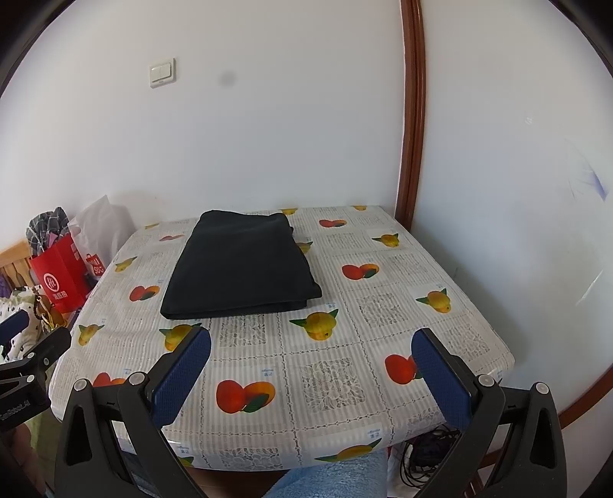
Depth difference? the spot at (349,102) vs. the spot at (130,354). 33.2 centimetres
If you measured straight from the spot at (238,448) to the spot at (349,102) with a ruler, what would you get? 87.8 centimetres
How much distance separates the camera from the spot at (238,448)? 20.7 centimetres
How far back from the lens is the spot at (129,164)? 57.3 centimetres
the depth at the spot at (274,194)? 75.6 centimetres
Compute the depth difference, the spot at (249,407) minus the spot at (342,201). -56.2 centimetres
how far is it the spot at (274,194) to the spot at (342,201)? 24.4 centimetres
